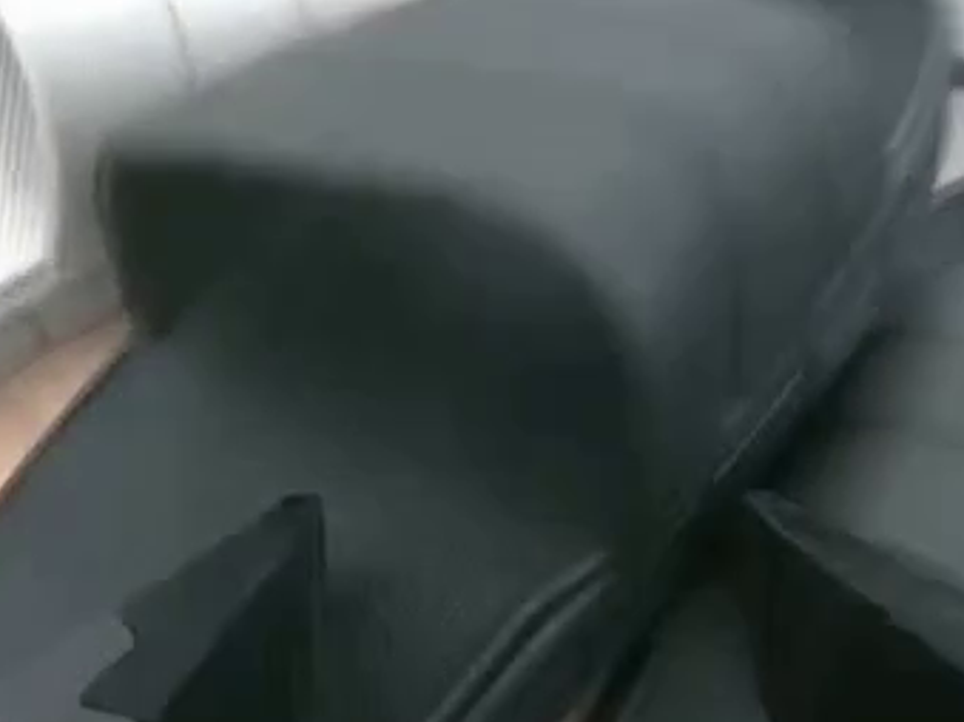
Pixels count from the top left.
Prompt: How close are the fingertips to the black slide located at (385, 279), distance-wise?
[a] 14 millimeters
[b] 36 millimeters
[c] 23 millimeters
[d] 57 millimeters
Response: [b]

